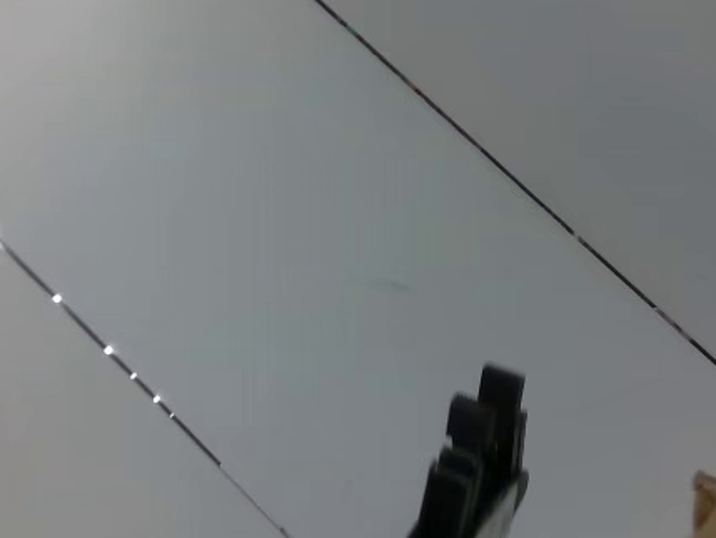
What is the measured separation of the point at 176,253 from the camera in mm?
982

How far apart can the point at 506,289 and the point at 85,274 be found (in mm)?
405

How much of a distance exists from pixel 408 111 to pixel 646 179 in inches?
9.74

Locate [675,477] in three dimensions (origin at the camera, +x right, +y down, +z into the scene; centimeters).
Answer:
(29.5, 19.3, 94.7)

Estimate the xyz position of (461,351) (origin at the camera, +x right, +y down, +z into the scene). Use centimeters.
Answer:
(9.9, 7.9, 97.0)

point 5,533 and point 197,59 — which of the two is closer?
point 5,533

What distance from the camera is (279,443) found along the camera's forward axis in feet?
3.10

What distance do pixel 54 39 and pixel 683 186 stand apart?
0.65 m

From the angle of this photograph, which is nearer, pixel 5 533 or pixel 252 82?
pixel 5 533

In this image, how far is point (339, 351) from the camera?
0.96 meters

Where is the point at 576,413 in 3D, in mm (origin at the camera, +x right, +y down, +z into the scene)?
(207, 137, 960)

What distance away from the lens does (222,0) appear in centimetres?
104.4

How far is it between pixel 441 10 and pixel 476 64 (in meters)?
0.07

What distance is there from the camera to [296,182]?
3.289 feet

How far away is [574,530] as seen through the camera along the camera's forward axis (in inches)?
36.78

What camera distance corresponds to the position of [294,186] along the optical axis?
1002mm

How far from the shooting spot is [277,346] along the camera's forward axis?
0.96m

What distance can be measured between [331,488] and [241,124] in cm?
36.8

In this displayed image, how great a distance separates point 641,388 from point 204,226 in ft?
1.47

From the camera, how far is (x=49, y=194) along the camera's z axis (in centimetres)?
99.1

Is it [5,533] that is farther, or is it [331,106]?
[331,106]
